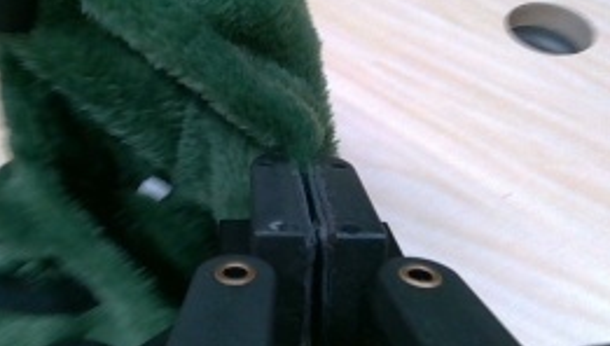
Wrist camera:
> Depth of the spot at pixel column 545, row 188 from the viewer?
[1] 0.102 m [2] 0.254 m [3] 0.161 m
2
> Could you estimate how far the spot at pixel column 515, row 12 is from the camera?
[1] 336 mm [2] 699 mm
1
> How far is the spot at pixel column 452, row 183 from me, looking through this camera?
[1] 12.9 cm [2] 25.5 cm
2
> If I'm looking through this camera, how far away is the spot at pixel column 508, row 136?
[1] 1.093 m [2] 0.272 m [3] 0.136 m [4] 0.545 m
2
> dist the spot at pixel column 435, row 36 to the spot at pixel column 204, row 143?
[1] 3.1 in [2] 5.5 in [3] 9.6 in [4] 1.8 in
3
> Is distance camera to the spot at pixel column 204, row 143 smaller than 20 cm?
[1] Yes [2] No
1
